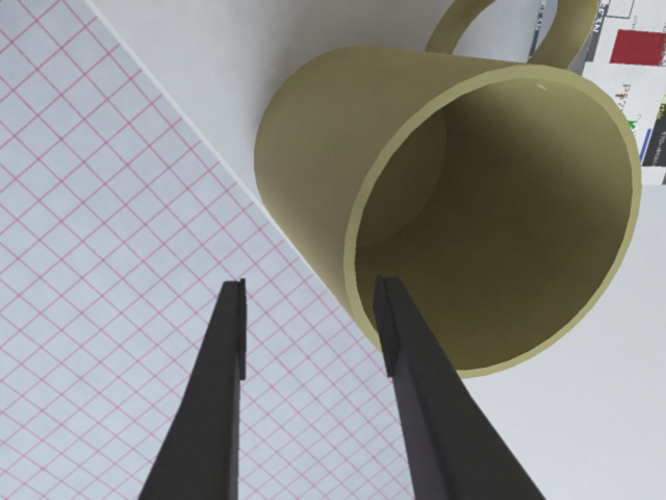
(1) For alignment with the mug at [462, 189], is a rightward move of the end effector required?
Solution: yes
(2) For alignment with the surface at [629, 317], is a rightward move of the end effector required?
Solution: yes
(3) For alignment with the surface at [659, 327], is a rightward move of the end effector required?
Solution: yes
(4) how far ahead of the gripper tips is the mug at [462, 189] along its axis
Solution: 3.8 inches
